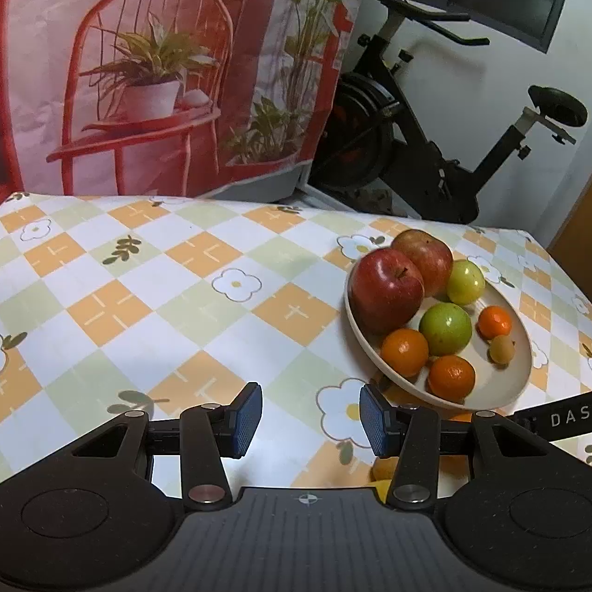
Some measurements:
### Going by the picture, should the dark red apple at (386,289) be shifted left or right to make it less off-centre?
left

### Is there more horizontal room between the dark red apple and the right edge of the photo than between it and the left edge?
no

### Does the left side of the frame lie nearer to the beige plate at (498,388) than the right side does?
no

